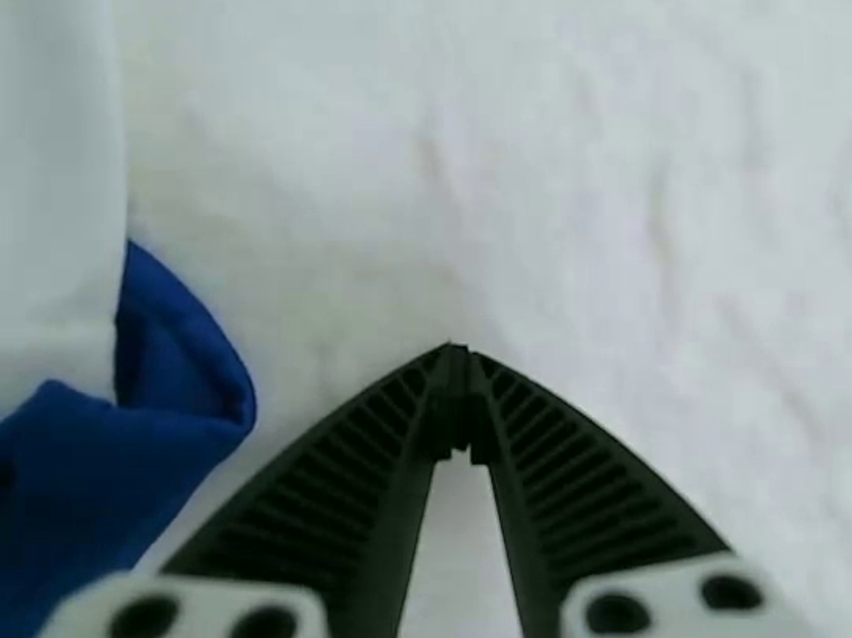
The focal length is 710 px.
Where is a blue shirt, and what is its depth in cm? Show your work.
Pixel: (95, 471)
Edge pixels: (19, 408), (171, 520)
Size in the image = sqrt((171 - 19)^2 + (520 - 408)^2) = 189 px
True size: about 3.0 cm
Depth = focal length * true size / size in the image = 710 * 3.0 / 189 = 11.3 cm
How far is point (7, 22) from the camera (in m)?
0.111
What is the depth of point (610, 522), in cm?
8.6
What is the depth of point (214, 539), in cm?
8.3
